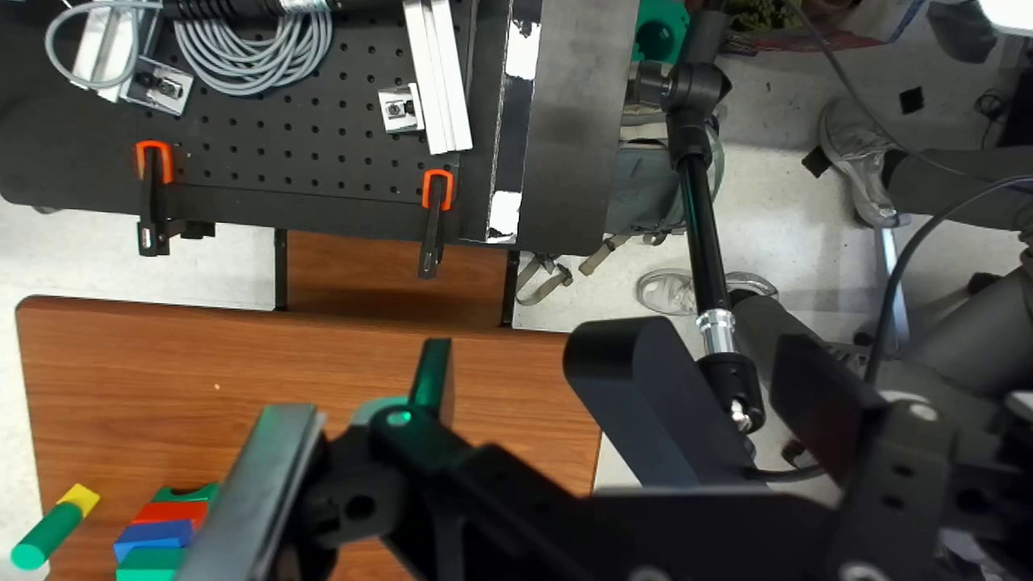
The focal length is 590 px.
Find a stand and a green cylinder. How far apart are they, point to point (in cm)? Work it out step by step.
Stand: pixel (646, 404), depth ≈ 19.7 cm
Green cylinder: pixel (48, 534), depth ≈ 54.9 cm
Gap across the image ≈ 51.3 cm
Depth gap = 54.9 - 19.7 = 35.2 cm
Total distance = √(gap across the image² + depth gap²) = √(51.3² + 35.2²) = 62.2 cm
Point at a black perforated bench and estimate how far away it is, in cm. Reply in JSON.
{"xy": [323, 145], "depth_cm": 56.8}
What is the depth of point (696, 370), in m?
0.21
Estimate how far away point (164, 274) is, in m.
1.29
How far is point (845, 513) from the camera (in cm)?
8.2
